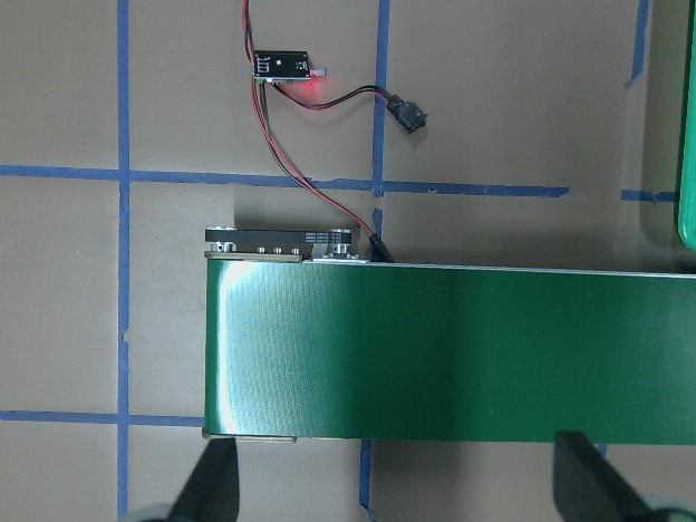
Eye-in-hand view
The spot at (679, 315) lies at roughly 44.1 cm from the camera.
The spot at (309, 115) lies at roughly 49.1 cm from the camera.
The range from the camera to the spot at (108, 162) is 49.2 cm.
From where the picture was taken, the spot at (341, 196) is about 49.9 cm away.
